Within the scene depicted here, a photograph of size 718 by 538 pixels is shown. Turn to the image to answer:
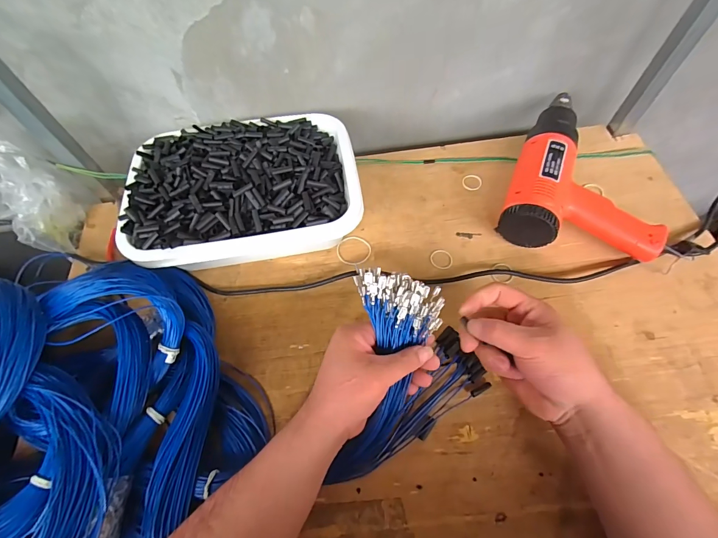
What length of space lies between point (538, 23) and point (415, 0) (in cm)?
18.1

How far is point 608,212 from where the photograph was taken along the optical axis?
1.484ft

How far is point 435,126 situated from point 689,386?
496mm

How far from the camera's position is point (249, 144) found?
0.46 m

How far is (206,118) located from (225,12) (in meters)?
0.16

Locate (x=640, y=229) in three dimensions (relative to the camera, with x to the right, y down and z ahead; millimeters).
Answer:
(350, -50, 439)

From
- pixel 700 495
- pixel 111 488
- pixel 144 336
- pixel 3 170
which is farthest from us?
pixel 3 170

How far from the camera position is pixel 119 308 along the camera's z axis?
1.287ft

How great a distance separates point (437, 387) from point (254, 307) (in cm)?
24.8

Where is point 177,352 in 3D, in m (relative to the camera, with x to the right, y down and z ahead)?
(-0.209, 0.096, 0.406)

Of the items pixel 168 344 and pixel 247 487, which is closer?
pixel 247 487

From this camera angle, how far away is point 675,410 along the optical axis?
0.38 m

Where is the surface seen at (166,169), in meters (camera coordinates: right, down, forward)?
(-0.245, -0.127, 0.449)

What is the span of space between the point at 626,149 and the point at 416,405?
0.52 meters

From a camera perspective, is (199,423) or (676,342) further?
(676,342)

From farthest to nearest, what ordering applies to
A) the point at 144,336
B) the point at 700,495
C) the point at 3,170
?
the point at 3,170 → the point at 144,336 → the point at 700,495

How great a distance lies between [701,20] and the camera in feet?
1.43

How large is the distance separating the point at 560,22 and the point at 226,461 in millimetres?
708

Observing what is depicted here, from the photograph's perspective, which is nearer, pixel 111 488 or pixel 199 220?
pixel 111 488

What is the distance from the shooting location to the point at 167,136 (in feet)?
1.62

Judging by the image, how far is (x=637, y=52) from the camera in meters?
0.57

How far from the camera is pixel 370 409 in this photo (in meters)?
0.33

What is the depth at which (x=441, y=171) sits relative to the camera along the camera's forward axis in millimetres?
552
